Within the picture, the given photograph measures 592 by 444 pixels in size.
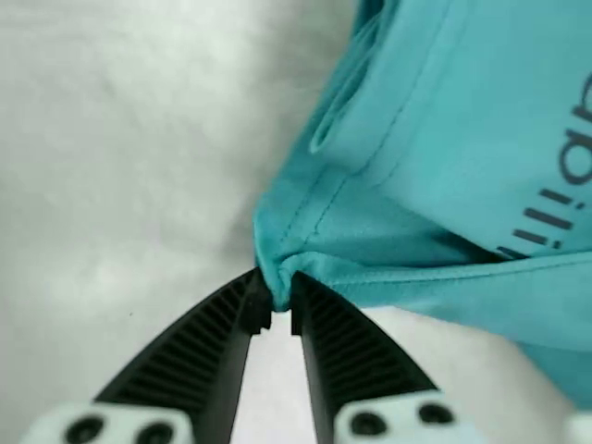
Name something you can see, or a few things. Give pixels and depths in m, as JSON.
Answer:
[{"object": "teal shirt", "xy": [444, 166], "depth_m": 0.098}]

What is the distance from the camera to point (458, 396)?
0.147 meters

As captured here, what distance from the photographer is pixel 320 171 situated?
117mm

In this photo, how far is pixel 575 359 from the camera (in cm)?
13.1

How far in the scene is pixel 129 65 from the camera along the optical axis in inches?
4.73

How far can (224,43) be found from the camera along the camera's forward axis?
0.390 feet

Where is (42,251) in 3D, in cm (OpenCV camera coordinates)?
(-8.1, 1.0, 13.4)

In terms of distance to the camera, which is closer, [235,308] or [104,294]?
[235,308]

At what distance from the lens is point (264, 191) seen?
0.421ft

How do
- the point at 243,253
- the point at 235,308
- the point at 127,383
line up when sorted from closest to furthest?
the point at 127,383 → the point at 235,308 → the point at 243,253

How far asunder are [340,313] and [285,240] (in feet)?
0.094

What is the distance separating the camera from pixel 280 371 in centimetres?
14.5

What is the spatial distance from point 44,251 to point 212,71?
78 millimetres

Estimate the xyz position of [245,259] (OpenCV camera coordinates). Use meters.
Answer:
(-0.016, 0.012, 0.135)

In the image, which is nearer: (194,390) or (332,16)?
(194,390)

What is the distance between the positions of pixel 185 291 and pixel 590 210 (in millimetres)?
118

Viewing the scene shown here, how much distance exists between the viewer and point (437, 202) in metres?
0.101

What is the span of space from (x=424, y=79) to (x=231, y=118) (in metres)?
0.058
